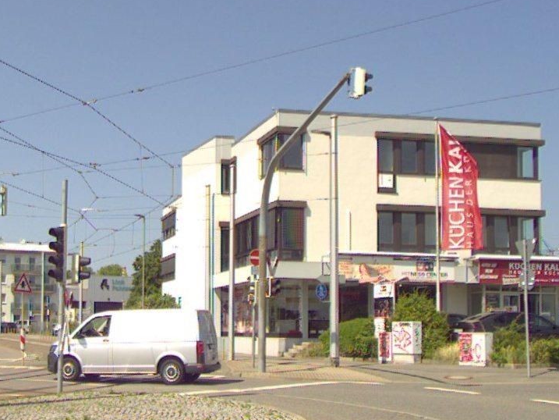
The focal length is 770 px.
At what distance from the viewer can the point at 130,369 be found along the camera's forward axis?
65.8ft

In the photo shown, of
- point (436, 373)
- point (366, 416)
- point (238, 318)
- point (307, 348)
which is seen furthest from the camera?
point (238, 318)

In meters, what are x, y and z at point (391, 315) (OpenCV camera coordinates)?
(3.98, 3.78, 29.76)

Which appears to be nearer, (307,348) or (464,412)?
(464,412)

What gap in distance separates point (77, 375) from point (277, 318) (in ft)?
72.5

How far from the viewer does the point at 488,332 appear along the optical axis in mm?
25731

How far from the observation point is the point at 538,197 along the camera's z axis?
4336cm

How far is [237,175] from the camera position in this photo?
43823 millimetres

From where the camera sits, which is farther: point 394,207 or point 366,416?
point 394,207

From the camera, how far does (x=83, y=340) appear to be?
66.5 feet

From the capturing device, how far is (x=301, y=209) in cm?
3858

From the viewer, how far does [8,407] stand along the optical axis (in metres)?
11.0

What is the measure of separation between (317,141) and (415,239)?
266 inches

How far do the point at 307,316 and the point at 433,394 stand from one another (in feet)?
76.6

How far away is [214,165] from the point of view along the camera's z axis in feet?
148

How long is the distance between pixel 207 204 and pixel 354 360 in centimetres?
1885

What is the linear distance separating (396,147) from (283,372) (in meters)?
20.1

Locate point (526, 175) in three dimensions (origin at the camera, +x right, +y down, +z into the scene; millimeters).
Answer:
(12058, -1494, 43193)

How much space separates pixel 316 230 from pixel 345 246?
162 centimetres

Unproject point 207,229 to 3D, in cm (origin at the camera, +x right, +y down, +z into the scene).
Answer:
(-414, 102, 4447)

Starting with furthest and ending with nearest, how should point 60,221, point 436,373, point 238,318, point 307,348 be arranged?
point 238,318
point 307,348
point 436,373
point 60,221

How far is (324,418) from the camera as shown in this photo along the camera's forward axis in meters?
11.1

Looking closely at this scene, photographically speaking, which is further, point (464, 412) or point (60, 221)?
point (60, 221)
